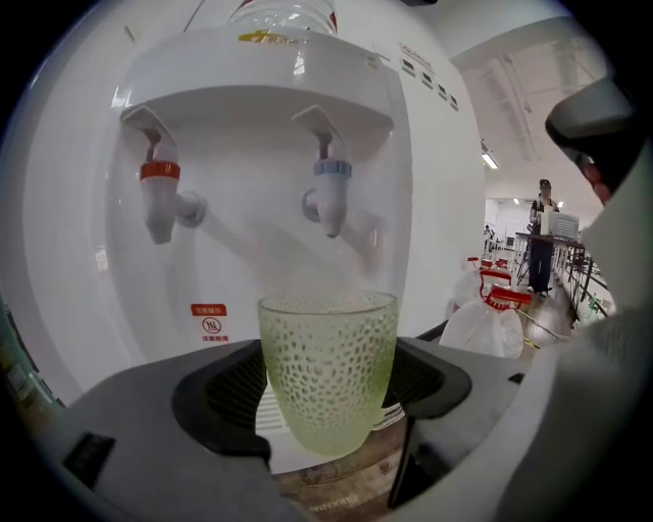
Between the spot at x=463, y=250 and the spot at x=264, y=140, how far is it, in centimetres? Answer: I get 102.7 centimetres.
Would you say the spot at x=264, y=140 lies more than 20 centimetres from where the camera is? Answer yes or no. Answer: No.
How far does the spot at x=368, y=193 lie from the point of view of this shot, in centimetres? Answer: Roughly 14.8 centimetres from the viewpoint.
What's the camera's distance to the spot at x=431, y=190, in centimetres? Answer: About 53.4 centimetres.
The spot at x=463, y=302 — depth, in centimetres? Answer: Close to 73.0 centimetres.
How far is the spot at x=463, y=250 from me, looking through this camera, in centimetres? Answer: Somewhere near 70.6 centimetres.
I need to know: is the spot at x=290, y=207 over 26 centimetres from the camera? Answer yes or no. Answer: No.
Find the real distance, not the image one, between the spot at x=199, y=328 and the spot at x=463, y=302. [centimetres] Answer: Looks like 114.4 centimetres.
